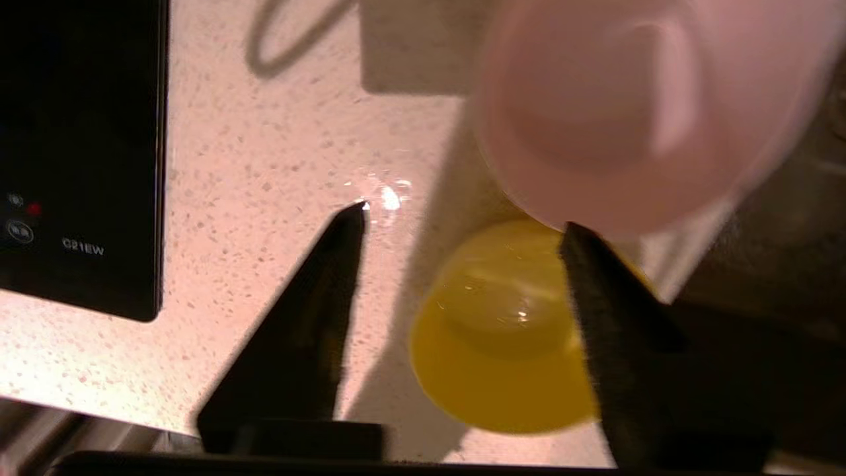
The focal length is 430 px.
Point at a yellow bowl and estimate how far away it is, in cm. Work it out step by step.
Pixel: (503, 344)
Edges: (473, 235), (513, 434)
Span in pixels = √((513 − 473)² + (434 − 235)²) = 203 px
True span ≈ 12.3 cm
Distance = focal length × true span ÷ span in pixels = 430 × 12.3 ÷ 203 = 26.1 cm
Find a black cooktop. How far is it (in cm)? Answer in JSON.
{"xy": [80, 152], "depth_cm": 22.5}
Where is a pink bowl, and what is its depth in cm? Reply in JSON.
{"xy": [635, 113], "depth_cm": 21.3}
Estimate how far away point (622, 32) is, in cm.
19.6
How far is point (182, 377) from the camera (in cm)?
30.5
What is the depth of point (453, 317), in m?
0.27
